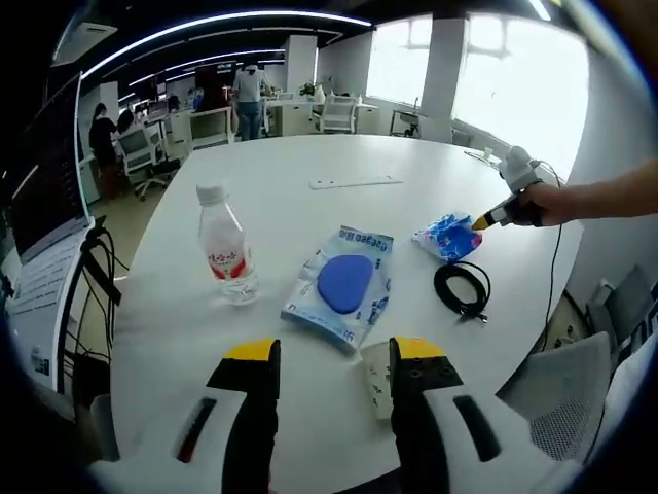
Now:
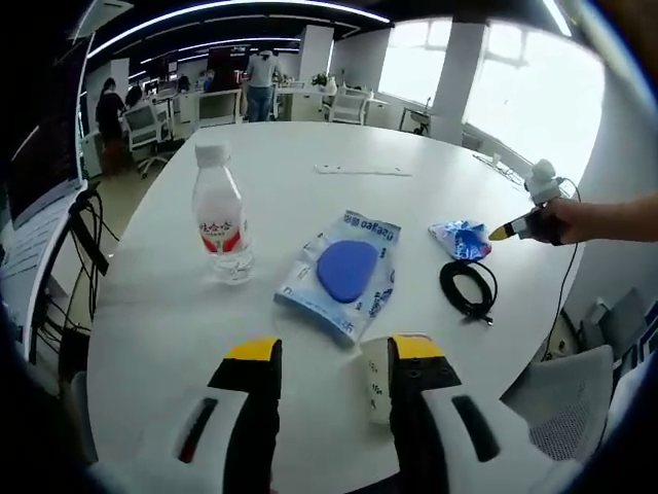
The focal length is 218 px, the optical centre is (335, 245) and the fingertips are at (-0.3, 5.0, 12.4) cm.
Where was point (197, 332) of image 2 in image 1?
[211, 351]
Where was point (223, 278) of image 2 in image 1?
[232, 300]
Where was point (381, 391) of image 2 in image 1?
[382, 391]
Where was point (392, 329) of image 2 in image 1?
[390, 334]
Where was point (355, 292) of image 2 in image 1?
[354, 303]
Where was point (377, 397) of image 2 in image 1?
[379, 397]
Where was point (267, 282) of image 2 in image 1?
[273, 301]
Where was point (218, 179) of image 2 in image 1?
[220, 215]
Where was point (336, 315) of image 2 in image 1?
[337, 325]
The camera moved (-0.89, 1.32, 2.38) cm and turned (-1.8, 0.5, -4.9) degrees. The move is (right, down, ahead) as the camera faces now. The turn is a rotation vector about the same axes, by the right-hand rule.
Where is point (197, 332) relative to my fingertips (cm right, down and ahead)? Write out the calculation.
Match in image 1: (211, 351)
Lens distortion: too large to triangulate
Depth ~ 19.5 cm
Right of the camera ~ -15.6 cm
Down from the camera ~ 9.9 cm
From the fingertips = (right, down, depth) - fingertips = (-15.6, 9.9, 19.5) - (-0.3, 5.0, 12.4) = (-15.3, 4.9, 7.1) cm
Would closing now pinch that exact spot? no
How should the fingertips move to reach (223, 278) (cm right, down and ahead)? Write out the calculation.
Match in image 1: (232, 300)
Lens distortion: small
Without the rotation = (232, 300) rotated by (1.8, -0.5, 4.9) degrees = (226, 284)
Disparity in y = 284 - 278 = 6 px, too small to triangulate
Depth ~ 24.3 cm
Right of the camera ~ -14.0 cm
Down from the camera ~ 4.1 cm
From the fingertips = (right, down, depth) - fingertips = (-14.0, 4.1, 24.3) - (-0.3, 5.0, 12.4) = (-13.7, -0.9, 11.9) cm
Would closing now pinch that exact spot? no
